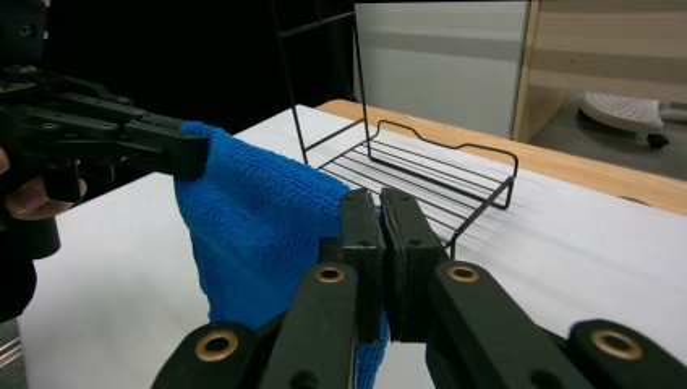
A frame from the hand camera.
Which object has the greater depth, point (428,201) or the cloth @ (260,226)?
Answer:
point (428,201)
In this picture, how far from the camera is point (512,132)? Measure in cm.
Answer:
It's about 148.1 centimeters away.
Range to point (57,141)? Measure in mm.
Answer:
The camera is 159 millimeters from point (57,141).
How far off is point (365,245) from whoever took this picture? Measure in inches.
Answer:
Depth: 2.6 inches.
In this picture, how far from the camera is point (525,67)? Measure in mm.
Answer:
Somewhere near 1345 millimeters.
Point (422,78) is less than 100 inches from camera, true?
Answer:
Yes
